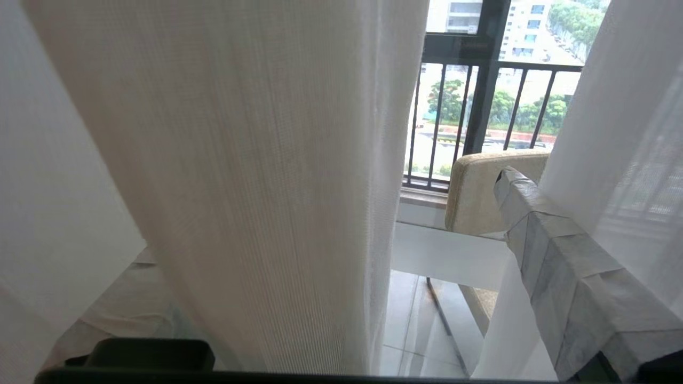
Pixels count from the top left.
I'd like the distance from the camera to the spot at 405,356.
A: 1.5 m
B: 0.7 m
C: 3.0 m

A: 1.5 m

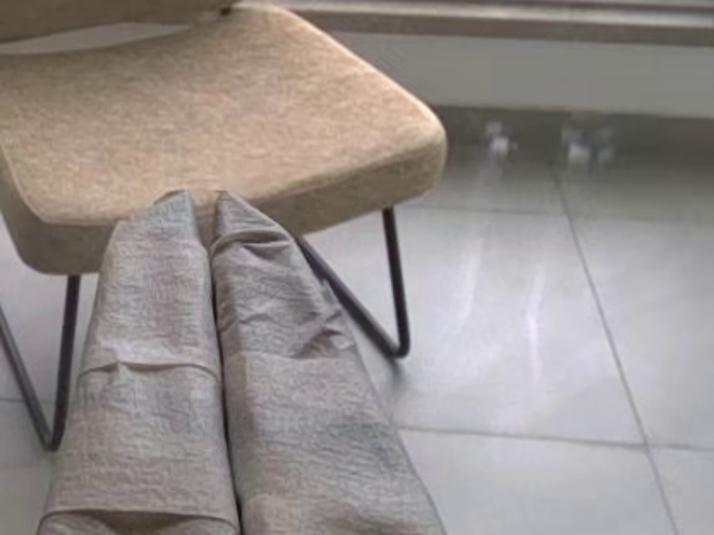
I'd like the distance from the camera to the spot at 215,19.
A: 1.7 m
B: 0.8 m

A: 1.7 m

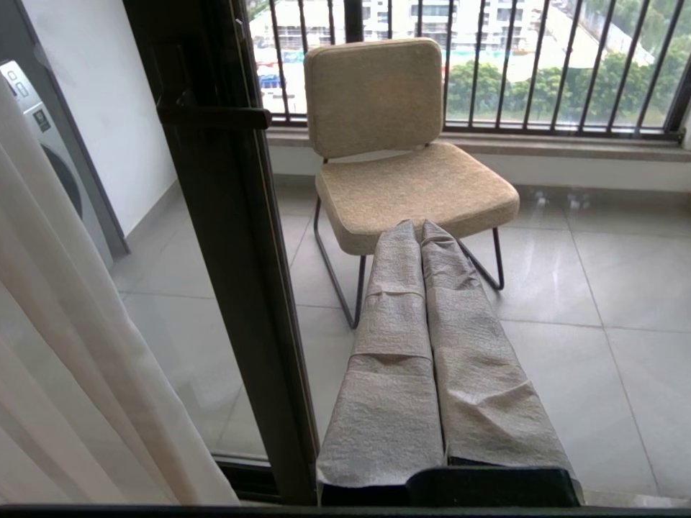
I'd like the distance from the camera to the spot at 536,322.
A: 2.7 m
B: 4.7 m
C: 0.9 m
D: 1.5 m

D: 1.5 m

